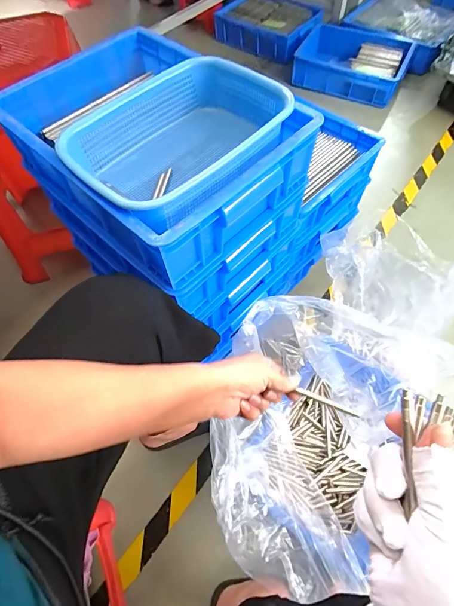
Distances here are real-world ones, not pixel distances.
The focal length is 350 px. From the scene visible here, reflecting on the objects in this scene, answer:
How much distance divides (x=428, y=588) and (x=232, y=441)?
0.401 meters

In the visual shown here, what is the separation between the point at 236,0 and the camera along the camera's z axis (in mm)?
1630

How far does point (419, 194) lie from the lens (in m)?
1.068

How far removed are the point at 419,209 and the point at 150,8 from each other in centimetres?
179.2

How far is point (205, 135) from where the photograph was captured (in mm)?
529

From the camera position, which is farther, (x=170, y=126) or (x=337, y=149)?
(x=337, y=149)

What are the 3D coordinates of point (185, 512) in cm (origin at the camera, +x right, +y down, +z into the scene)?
(-8.5, 42.6, 70.3)

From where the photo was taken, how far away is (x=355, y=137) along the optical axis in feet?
2.609

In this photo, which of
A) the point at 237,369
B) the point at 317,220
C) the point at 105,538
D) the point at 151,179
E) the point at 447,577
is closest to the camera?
the point at 447,577

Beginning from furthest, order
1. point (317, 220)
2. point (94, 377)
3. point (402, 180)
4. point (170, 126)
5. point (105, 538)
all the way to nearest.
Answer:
point (402, 180)
point (317, 220)
point (105, 538)
point (170, 126)
point (94, 377)

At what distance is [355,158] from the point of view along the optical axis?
745 mm

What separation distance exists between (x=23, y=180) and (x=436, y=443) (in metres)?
1.255

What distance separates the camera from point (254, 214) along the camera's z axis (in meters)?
0.513

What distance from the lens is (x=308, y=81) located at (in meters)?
1.390

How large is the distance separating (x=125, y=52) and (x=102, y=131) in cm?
21.7

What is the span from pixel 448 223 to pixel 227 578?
1.018 meters

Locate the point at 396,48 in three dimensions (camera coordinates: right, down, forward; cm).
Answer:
(68.5, -102.6, 139.1)

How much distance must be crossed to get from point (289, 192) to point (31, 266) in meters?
0.722

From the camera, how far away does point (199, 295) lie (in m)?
0.550

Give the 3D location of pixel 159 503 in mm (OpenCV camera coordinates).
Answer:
(-135, 400, 689)

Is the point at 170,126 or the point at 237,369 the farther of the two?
the point at 170,126

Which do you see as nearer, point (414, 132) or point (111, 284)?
point (111, 284)

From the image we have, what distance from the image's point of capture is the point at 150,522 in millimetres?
676
